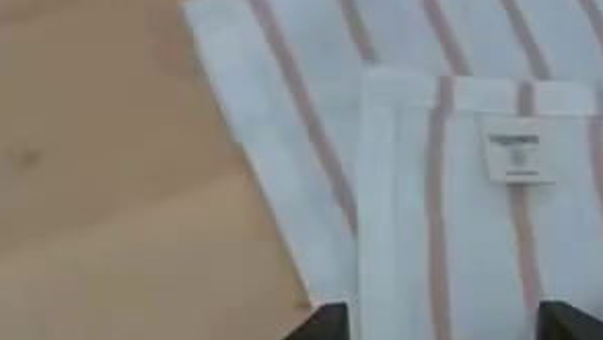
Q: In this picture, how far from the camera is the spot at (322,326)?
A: 91 millimeters
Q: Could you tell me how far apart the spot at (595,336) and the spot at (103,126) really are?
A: 220 millimeters
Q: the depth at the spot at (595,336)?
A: 84 millimeters
